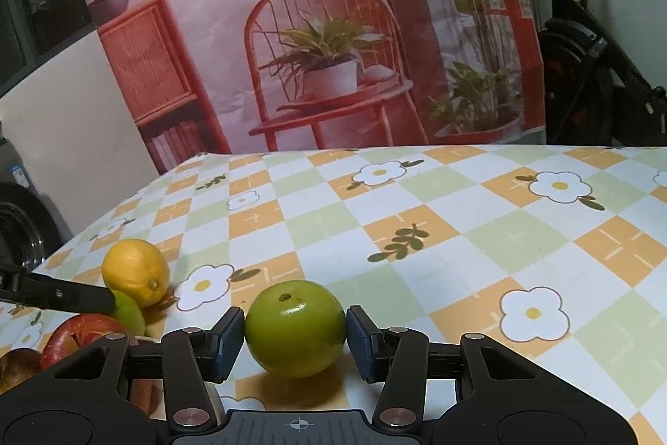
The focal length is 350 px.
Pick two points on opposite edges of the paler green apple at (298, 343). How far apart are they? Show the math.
Physical size: about 4.2 cm
Endpoints: (285, 281), (306, 377)
Size in the image = sqrt((306 - 285)^2 + (377 - 281)^2) = 98 px
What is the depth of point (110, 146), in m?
1.149
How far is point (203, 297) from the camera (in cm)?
26.2
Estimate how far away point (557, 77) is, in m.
0.857
